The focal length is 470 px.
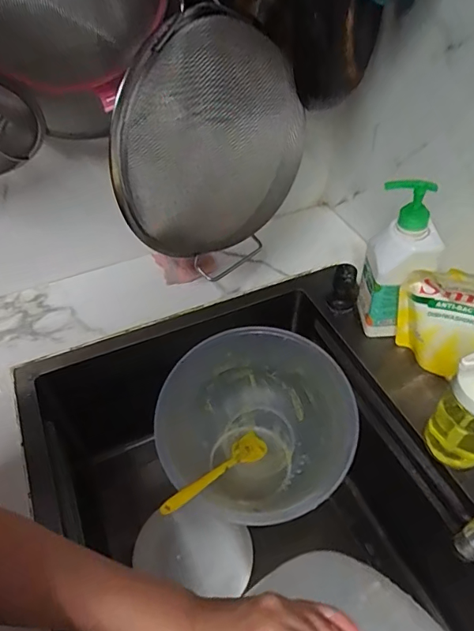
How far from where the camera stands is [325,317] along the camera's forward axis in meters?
0.628

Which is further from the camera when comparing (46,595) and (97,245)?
(97,245)

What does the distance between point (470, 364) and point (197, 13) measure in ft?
1.271

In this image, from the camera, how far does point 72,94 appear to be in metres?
0.425

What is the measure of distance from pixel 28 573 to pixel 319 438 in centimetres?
41.0

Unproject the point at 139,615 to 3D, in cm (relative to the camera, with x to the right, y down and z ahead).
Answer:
(-6.9, 21.2, 33.1)

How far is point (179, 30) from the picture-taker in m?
0.421

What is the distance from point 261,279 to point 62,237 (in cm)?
29.4

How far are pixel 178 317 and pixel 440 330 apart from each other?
32.5 cm

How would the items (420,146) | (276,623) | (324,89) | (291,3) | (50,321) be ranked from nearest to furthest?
(276,623)
(291,3)
(324,89)
(420,146)
(50,321)

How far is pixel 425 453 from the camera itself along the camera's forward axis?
1.692 feet

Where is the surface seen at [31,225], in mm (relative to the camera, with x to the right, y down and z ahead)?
(-286, -125, 651)

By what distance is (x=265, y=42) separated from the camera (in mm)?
464

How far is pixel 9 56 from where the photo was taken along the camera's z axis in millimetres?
379

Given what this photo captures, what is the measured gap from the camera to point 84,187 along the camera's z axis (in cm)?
59.6

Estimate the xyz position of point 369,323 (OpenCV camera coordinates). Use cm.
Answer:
(16.5, 1.0, 58.4)

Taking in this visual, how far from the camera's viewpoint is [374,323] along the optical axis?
57.4cm

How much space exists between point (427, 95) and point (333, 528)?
0.553m

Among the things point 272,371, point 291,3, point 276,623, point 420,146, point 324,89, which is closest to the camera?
point 276,623

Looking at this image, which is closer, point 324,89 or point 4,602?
point 4,602

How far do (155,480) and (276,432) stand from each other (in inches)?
8.22

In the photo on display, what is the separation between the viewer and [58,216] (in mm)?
640

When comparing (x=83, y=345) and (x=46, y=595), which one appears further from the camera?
(x=83, y=345)
